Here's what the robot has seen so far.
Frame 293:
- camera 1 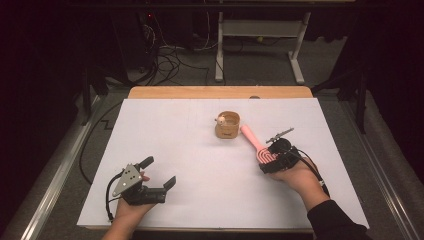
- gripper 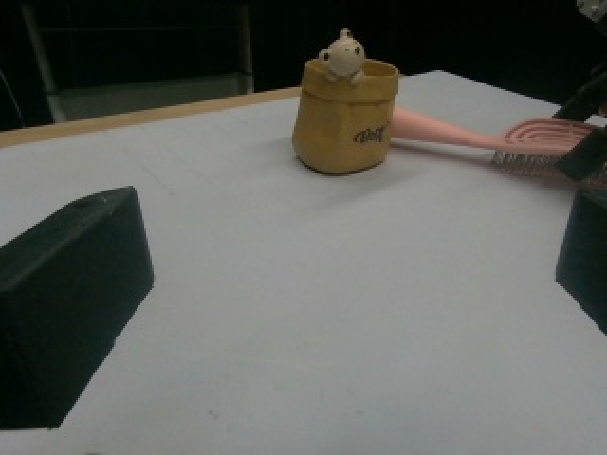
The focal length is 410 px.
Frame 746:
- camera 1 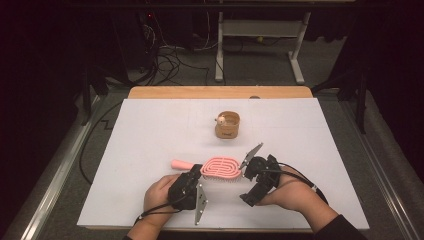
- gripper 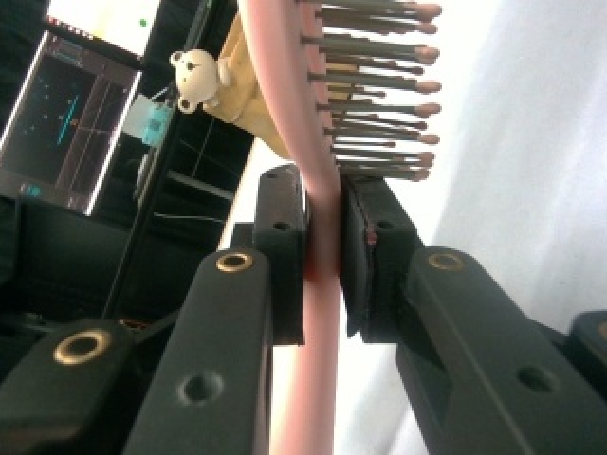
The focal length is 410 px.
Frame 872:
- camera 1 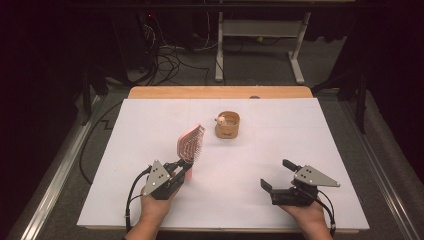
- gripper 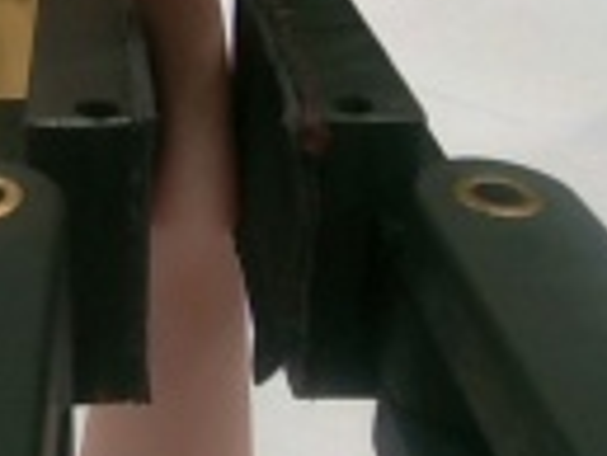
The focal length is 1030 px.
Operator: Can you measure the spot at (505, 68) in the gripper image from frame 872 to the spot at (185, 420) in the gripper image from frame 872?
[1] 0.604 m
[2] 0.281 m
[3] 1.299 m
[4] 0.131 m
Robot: 2
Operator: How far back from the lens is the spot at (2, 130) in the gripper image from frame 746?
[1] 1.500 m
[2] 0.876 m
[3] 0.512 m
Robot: 1
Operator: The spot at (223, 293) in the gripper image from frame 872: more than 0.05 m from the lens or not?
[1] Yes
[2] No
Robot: 1
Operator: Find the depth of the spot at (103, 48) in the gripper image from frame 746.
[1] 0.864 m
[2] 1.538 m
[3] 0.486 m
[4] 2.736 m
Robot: 2
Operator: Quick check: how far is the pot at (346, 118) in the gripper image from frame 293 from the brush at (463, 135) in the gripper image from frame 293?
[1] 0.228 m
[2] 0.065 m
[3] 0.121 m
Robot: 3
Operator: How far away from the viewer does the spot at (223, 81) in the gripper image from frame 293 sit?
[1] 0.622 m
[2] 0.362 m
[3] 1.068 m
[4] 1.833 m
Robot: 4
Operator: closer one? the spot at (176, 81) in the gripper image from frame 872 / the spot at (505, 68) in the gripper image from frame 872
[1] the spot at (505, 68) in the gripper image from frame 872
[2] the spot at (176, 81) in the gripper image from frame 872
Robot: 2
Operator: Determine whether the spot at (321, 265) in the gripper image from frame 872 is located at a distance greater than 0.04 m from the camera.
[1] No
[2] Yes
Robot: 2
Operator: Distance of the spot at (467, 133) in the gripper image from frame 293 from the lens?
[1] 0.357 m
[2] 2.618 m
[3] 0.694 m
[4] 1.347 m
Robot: 1
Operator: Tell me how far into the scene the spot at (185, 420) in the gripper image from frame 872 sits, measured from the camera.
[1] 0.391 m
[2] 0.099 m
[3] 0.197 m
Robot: 2
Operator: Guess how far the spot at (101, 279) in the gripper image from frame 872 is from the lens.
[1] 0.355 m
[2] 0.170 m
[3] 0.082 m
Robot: 3
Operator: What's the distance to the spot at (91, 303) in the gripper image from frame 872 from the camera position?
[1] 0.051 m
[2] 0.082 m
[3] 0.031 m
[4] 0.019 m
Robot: 2
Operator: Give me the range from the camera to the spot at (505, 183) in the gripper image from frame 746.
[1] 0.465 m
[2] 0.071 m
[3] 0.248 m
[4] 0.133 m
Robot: 4
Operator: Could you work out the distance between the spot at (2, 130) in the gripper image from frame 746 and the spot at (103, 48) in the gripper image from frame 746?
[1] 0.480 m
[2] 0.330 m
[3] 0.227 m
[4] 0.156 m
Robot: 1
